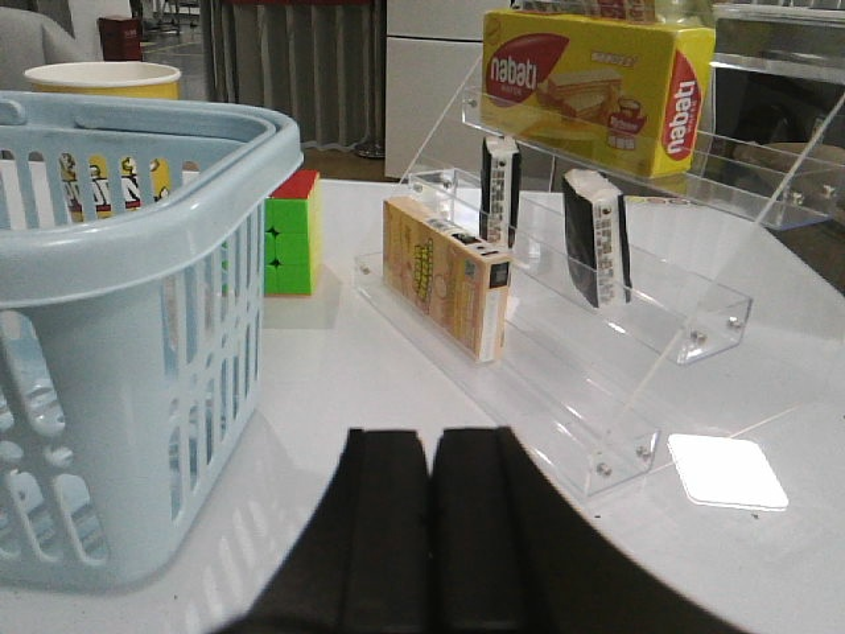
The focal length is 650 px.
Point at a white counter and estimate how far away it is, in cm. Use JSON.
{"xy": [345, 383], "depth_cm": 46.1}
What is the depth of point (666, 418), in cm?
44.2
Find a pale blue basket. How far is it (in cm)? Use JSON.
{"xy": [120, 252], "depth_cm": 20.0}
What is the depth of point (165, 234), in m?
0.21
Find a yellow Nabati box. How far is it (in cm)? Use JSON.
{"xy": [594, 86], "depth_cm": 44.8}
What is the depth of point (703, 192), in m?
0.44
